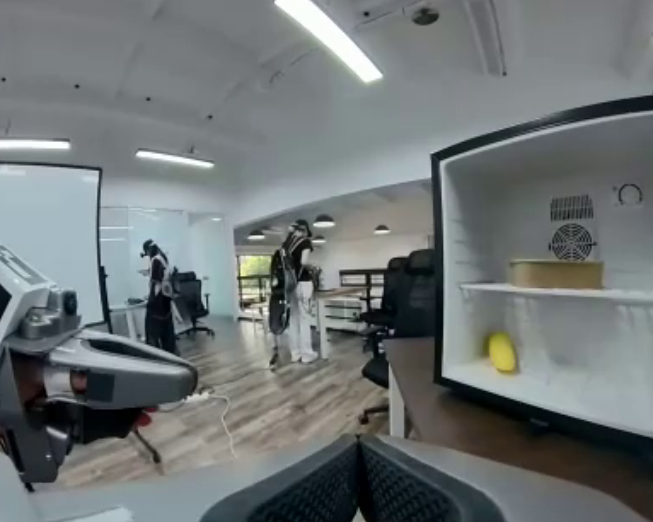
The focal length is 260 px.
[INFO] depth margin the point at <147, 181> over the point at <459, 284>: 4085 mm.
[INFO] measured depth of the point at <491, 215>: 524 mm.
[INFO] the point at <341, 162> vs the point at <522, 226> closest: The point at <522, 226>.
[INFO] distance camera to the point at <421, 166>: 3256 mm.
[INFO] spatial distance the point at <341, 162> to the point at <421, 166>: 1271 mm.
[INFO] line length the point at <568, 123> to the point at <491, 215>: 285 mm.
